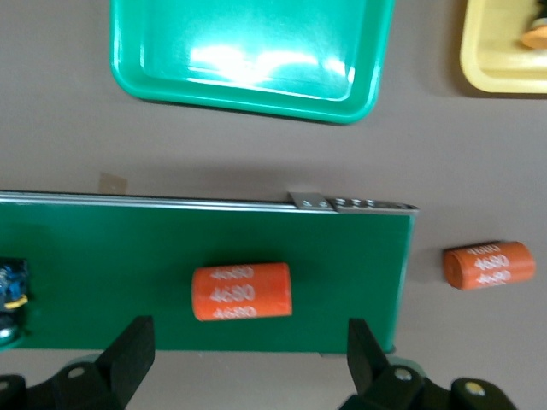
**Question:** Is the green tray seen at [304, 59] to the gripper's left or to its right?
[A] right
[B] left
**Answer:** A

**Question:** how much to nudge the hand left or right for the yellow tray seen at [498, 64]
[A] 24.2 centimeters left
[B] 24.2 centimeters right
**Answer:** B

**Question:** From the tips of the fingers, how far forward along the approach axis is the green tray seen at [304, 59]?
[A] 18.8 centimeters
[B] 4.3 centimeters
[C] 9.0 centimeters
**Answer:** A

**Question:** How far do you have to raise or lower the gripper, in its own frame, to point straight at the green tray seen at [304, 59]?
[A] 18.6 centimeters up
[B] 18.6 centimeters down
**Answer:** A

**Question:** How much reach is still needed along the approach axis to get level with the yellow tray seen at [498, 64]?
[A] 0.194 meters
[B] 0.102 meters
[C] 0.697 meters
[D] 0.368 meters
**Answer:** A

